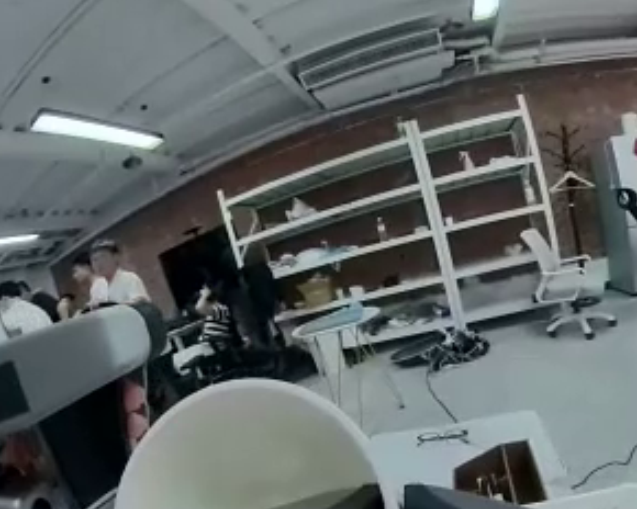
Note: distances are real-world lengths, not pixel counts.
d(the spot at pixel x=350, y=75, the spot at pixel x=427, y=327) = 2.45 m
the spot at pixel x=528, y=174 depth (from camera) = 2.76 m
the spot at pixel x=350, y=75 depth (from camera) = 2.97 m
depth reading for the spot at pixel x=383, y=334 = 3.12 m
